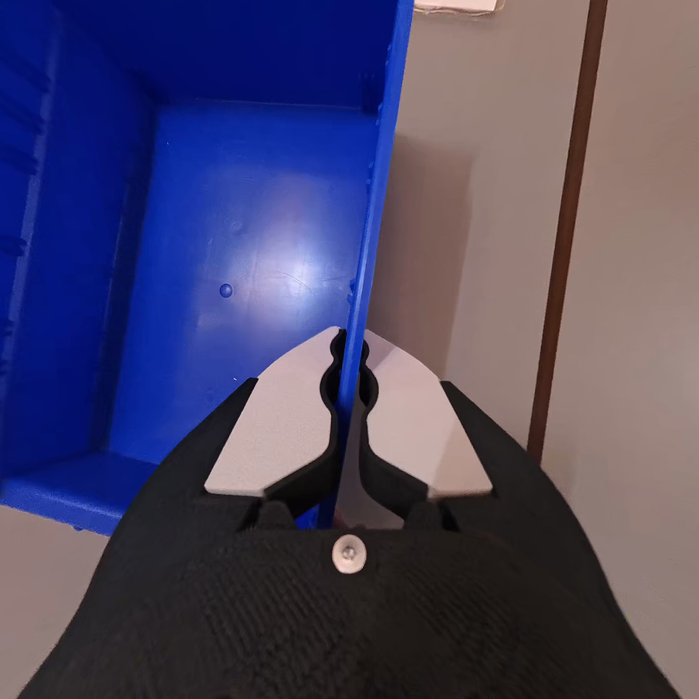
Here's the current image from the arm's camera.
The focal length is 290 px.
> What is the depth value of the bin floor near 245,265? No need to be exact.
Relative to the camera, the bin floor near 245,265 sits at a depth of 20 cm.
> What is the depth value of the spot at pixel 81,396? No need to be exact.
Relative to the camera, the spot at pixel 81,396 sits at a depth of 20 cm.
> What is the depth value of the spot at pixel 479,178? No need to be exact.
Relative to the camera, the spot at pixel 479,178 sits at a depth of 20 cm.
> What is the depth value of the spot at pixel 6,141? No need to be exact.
Relative to the camera, the spot at pixel 6,141 sits at a depth of 15 cm.
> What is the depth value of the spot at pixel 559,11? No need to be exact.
Relative to the camera, the spot at pixel 559,11 sits at a depth of 20 cm.
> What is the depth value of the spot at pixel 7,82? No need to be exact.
Relative to the camera, the spot at pixel 7,82 sits at a depth of 15 cm.
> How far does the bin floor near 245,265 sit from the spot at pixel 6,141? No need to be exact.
The estimated distance from the bin floor near 245,265 to the spot at pixel 6,141 is 13 cm.
